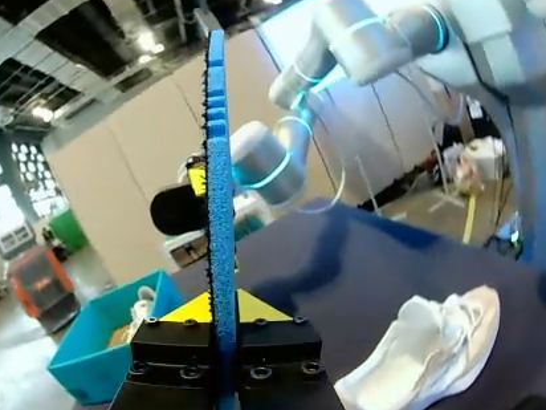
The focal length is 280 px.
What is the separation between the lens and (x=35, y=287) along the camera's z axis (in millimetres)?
2439

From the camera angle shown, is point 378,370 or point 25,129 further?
point 25,129

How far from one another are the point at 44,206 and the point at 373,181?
765.8 centimetres

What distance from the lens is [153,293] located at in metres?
0.710

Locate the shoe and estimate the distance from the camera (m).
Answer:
[422, 357], 0.304 m

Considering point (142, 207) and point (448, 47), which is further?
point (142, 207)

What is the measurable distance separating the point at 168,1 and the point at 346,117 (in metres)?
5.275

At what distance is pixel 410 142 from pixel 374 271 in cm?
237.0

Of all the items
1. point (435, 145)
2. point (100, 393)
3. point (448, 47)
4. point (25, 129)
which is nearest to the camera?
point (100, 393)

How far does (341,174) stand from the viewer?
7.960 feet

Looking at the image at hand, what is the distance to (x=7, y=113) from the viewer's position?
14.587 ft

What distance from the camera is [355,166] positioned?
8.008 feet

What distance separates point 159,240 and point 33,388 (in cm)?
217.7

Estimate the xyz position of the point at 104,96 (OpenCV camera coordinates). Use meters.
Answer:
(-4.549, -2.966, 6.226)

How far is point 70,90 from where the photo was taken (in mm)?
5617

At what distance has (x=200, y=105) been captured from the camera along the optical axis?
86.73 inches

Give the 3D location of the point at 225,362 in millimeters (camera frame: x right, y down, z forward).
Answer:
(-14, 53, 82)

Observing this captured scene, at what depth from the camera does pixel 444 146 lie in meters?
2.335
